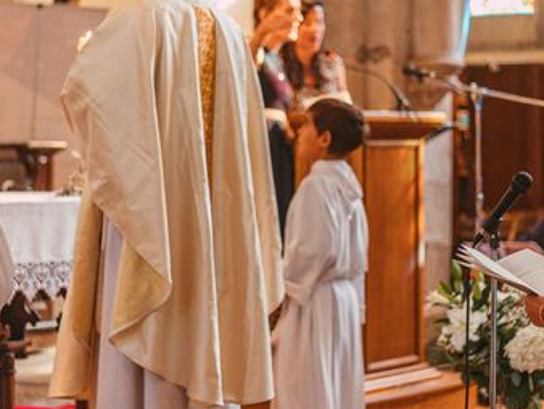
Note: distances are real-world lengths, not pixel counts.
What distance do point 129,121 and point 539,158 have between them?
39.8 feet

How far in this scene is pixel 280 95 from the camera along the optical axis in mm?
7749

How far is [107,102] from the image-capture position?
4.67 metres

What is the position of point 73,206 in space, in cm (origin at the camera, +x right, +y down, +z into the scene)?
(-76, 1, 632)

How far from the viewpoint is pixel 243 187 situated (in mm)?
4963

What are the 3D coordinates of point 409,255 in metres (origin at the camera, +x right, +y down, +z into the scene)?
(0.69, 0.25, 8.36)

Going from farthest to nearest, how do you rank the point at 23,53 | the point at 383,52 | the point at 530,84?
1. the point at 530,84
2. the point at 23,53
3. the point at 383,52

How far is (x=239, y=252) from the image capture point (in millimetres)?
4938

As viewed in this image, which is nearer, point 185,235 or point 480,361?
point 185,235

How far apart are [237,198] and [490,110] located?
12.1 m

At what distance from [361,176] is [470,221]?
21.2 feet

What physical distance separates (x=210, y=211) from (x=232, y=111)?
33cm

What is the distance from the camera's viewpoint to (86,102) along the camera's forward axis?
4.68m

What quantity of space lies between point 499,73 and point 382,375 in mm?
9248

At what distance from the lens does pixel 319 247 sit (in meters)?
6.05

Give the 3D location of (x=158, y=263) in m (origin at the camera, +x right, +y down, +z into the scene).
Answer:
(-0.32, 0.16, 4.62)

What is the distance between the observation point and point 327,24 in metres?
9.59

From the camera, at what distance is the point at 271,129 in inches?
304

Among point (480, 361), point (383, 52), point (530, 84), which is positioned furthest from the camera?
point (530, 84)

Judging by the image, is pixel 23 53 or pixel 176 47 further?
pixel 23 53

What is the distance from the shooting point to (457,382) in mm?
8510

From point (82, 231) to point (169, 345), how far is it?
1.35 ft

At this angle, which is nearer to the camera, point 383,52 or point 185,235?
point 185,235
